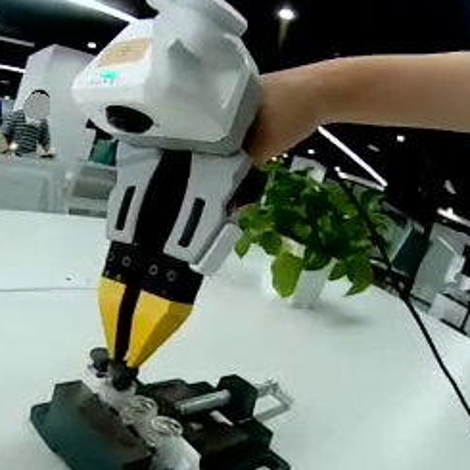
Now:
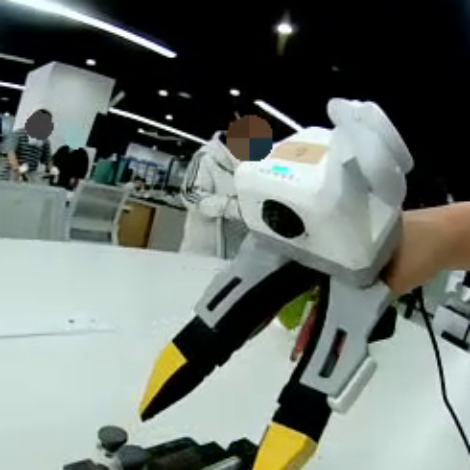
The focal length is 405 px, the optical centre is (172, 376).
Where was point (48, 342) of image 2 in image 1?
[45, 296]
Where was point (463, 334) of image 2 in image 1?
[461, 322]
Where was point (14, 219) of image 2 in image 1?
[13, 198]
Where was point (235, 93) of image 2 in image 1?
hidden
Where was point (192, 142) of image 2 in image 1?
hidden
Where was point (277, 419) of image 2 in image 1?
moved
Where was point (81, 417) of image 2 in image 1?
[74, 358]
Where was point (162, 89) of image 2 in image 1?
hidden
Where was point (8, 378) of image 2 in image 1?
[4, 325]
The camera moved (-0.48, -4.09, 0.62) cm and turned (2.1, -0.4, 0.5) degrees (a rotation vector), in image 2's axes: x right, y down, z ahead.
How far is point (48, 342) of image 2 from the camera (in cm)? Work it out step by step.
Match in image 1: (45, 296)
Lens distortion: too large to triangulate
Estimated depth ~ 50.4 cm
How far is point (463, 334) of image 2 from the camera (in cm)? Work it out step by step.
Match in image 1: (461, 322)
Lens distortion: too large to triangulate
Estimated depth ~ 378.5 cm
